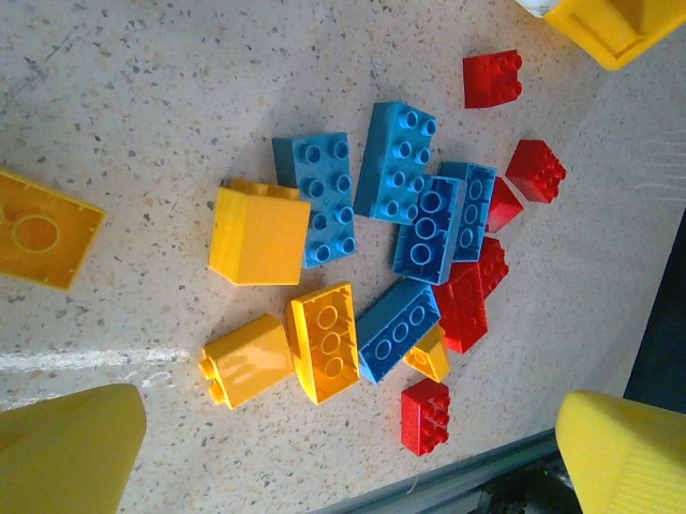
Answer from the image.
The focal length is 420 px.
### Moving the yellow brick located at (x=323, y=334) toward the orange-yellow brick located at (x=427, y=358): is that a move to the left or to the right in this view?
right

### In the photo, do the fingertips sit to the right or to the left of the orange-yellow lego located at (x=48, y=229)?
right

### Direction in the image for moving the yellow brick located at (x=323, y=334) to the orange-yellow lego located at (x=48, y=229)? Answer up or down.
up

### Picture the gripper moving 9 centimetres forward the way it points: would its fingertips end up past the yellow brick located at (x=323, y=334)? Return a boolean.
false

